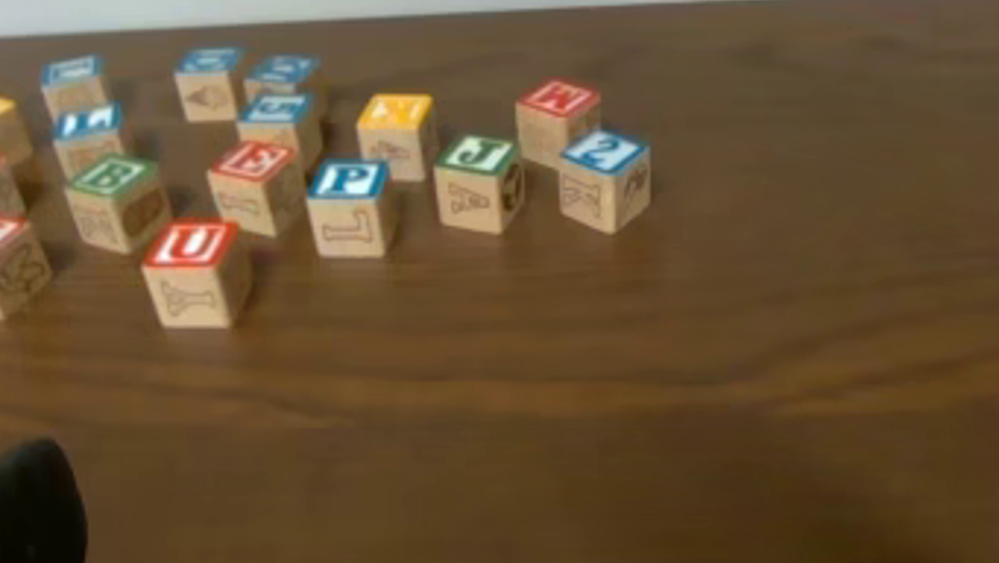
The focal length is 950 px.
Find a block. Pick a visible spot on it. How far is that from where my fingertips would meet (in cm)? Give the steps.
Where the fingertips would meet: pixel (530, 503), depth ≈ 9.5 cm
Block: pixel (194, 265), depth ≈ 36.0 cm
Ahead = object depth − fingertip depth = 36.0 − 9.5 = 26.5 cm
Right of the fingertips ≈ -12.8 cm
Down from the fingertips ≈ 0.7 cm
Distance = √(ahead² + right² + down²) = √(26.5² + (-12.8)² + 0.7²) = 29.4 cm
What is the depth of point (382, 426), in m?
0.325
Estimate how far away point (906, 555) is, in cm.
27.0
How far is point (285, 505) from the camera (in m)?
0.300
